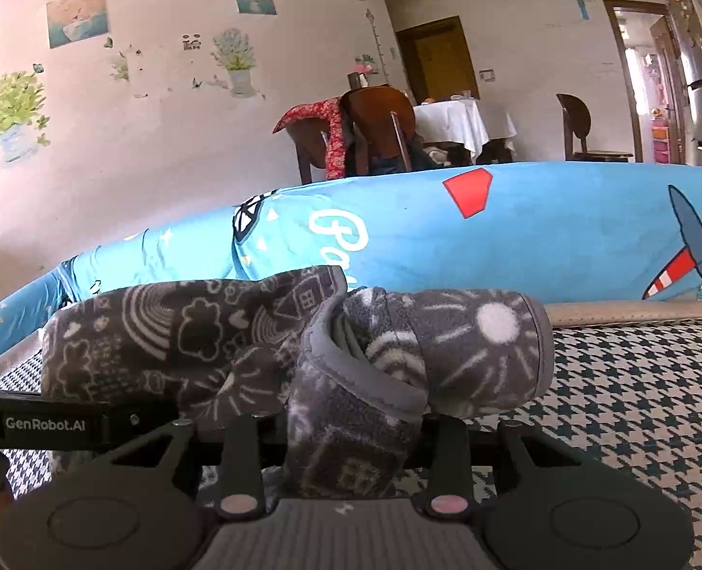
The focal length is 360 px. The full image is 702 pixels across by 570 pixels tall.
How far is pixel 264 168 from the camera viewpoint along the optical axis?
182.6 centimetres

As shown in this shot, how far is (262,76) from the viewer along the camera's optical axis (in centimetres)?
176.7

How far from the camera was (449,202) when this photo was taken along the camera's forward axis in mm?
401

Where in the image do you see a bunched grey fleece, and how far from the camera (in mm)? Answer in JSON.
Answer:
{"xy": [254, 337], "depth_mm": 191}

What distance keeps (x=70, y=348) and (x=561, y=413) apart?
34.3 centimetres

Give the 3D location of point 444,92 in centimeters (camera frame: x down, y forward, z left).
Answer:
(-225.1, 363.0, -108.6)

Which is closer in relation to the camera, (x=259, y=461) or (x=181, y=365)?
(x=259, y=461)

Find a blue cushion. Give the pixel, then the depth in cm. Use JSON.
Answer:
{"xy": [555, 236], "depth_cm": 35.4}

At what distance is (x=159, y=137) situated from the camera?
4.497ft

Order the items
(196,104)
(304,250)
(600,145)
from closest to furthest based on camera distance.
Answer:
(304,250)
(196,104)
(600,145)

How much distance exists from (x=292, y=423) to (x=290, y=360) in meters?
0.084

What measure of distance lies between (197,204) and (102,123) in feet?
2.039

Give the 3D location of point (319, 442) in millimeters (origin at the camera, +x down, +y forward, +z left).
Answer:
(39, 82, 8)

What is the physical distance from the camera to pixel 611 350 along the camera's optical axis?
27.6cm

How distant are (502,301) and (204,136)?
178.5cm

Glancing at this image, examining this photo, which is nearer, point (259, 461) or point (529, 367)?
point (259, 461)

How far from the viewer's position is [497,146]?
83.05 inches

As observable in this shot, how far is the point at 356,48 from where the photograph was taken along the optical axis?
7.727 feet

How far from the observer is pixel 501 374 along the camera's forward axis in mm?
100

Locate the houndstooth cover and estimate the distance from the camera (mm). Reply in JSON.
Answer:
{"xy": [627, 390], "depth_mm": 226}
